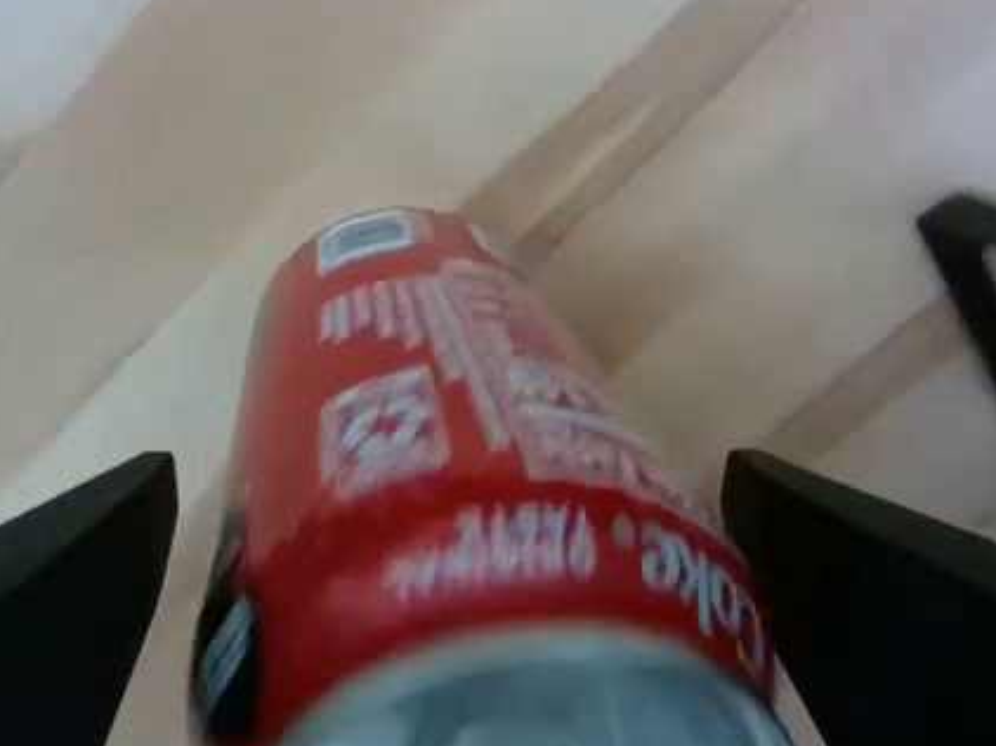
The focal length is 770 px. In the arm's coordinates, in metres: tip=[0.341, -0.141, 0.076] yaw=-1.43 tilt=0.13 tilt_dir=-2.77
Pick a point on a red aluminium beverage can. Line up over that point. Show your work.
Red aluminium beverage can: at (466, 508)
Spot straight below the gripper: (432, 286)
Offset right in the picture: about -0.006 m (as if seen from straight overhead; perspective puts the point's pixel right of the landing spot)
Offset up in the picture: about 0.024 m (as if seen from straight overhead; perspective puts the point's pixel below the landing spot)
Picture right, in the arm's axes = (cos(yaw), sin(yaw)) = (cos(-1.43), sin(-1.43)) = (0.140, -0.990)
Picture up, in the arm's axes = (-sin(yaw), cos(yaw)) = (0.990, 0.140)
Move = offset right * picture right + offset up * picture up = -0.006 * (0.140, -0.990) + 0.024 * (0.990, 0.140) = (0.023, 0.009) m
New position = tip + move = (0.341, -0.141) + (0.023, 0.009) = (0.364, -0.132) m
Distance to move = sqrt(0.023^2 + 0.009^2) = 0.025 m
Lined up already (within 0.02 m)? 0.025 >= 0.02, so no
